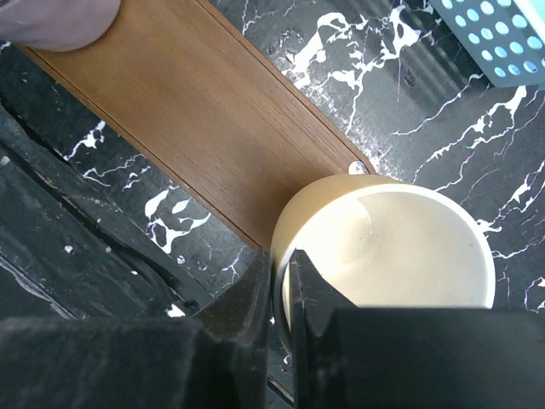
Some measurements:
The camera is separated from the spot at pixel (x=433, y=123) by 10.8 in.
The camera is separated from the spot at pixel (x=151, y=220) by 11.2 in.
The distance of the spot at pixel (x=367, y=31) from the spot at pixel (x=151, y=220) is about 8.3 in.
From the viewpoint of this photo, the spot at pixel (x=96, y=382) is 1.2 in away.
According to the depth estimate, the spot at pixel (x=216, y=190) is 10.2 in from the camera.
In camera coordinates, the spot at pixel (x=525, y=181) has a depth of 11.3 in.
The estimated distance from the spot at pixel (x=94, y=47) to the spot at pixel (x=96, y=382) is 9.8 in.
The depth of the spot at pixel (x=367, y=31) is 10.2 in.
